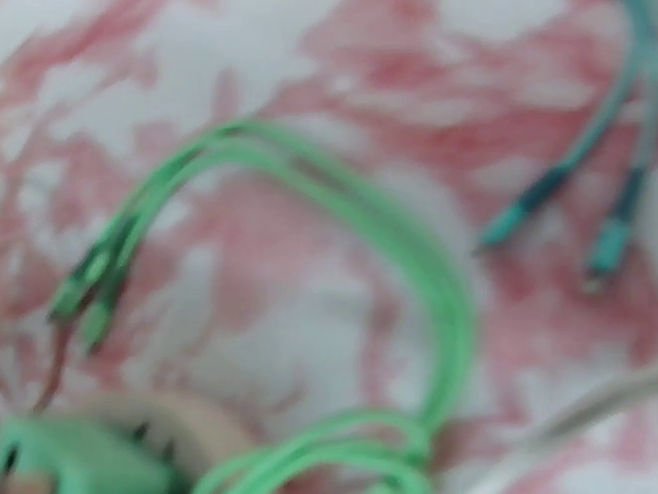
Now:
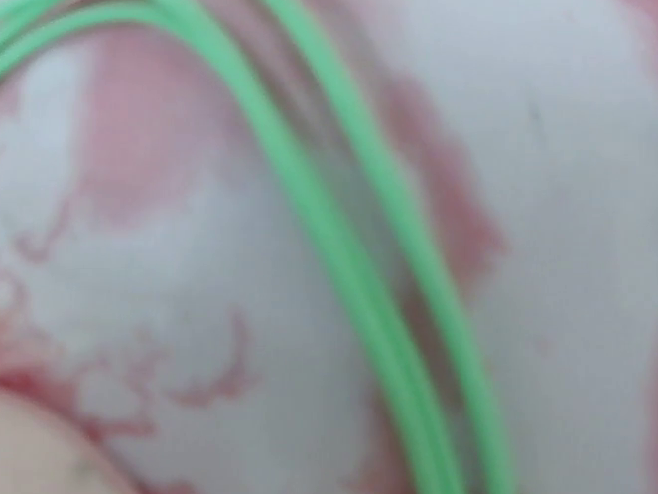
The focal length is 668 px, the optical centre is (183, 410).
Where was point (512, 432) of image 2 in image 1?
[422, 383]
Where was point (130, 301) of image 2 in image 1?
[244, 367]
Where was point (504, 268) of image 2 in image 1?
[405, 313]
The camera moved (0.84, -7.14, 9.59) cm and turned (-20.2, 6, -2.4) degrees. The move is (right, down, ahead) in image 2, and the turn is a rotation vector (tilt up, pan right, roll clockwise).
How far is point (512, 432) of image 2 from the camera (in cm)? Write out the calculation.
Same point in image 1: (422, 383)
Lens distortion: too large to triangulate
Depth by eye ≈ 7.8 cm
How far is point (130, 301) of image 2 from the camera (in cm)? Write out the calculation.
Same point in image 1: (244, 367)
Lens distortion: small
With the camera's turn undone = (244, 367) rotated by (20.2, -6, 2.4) degrees = (183, 116)
Parallax in y = 116 - 301 = -185 px
Pixels from centre = 116 - 410 = -294 px
Depth = (focal length * move down - pixels from centre * move ahead) / parallax = (668 * (-7.14) - (-294) * 9.59) / (-185) = (-4769.52 - (-2819.46)) / (-185) = -1950.06 / (-185) = 10.5 cm
